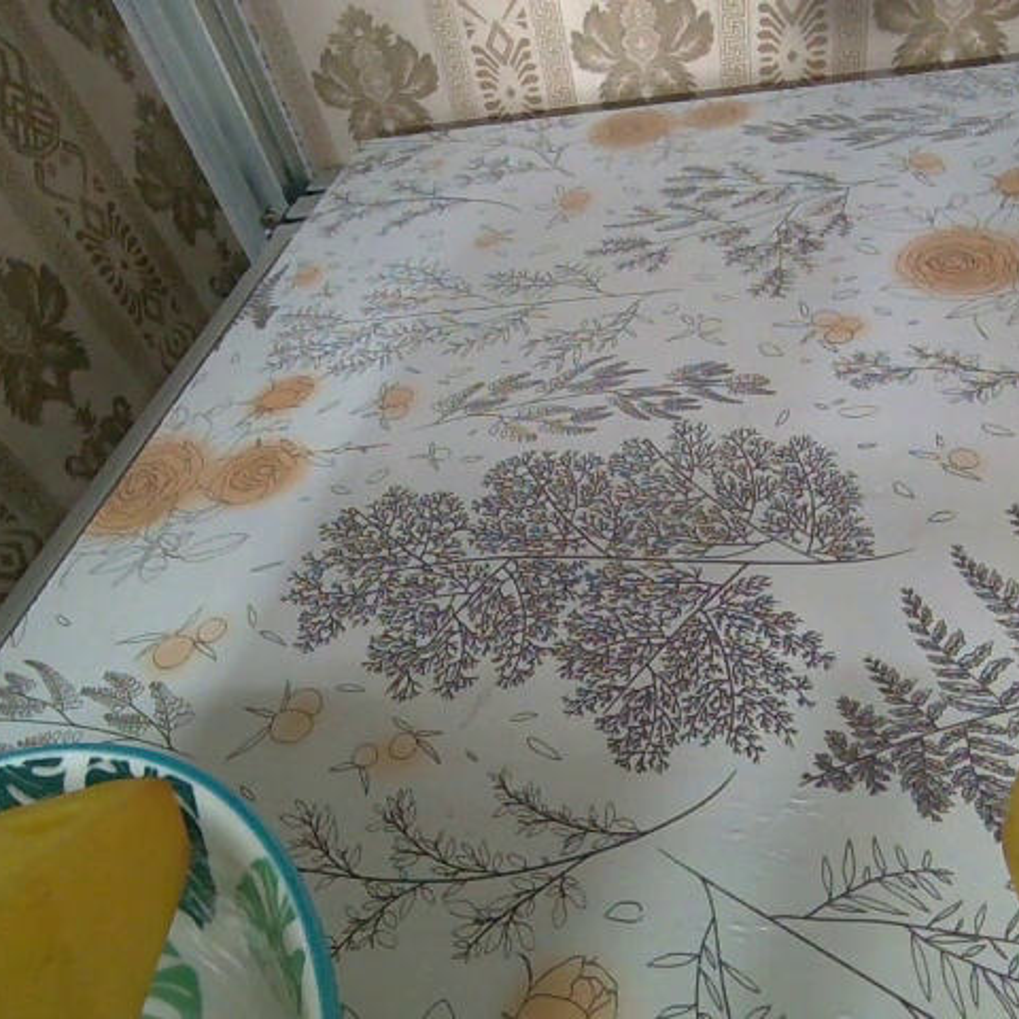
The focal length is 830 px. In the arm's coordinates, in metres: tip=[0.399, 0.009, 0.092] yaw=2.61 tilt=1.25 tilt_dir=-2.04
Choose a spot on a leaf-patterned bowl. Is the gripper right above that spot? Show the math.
Leaf-patterned bowl: pixel (245, 928)
Spot straight below the gripper: (662, 1001)
Gap right in the image ≈ -0.063 m
Gap up in the image ≈ 0.004 m
Image right, in the arm's axes = (cos(yaw), sin(yaw)) = (cos(2.61), sin(2.61)) = (-0.862, 0.507)
Image up, in the arm's axes = (-sin(yaw), cos(yaw)) = (-0.507, -0.862)
Move = gap right × image right + gap up × image up = -0.063 × (-0.862, 0.507) + 0.004 × (-0.507, -0.862) = (0.052, -0.035) m
Target = tip + move = (0.399, 0.009) + (0.052, -0.035) = (0.451, -0.026) m
Distance to move = √(0.052² + (-0.035)²) = 0.063 m
Lined up (within 0.02 m)? 0.063 ≥ 0.02, so no
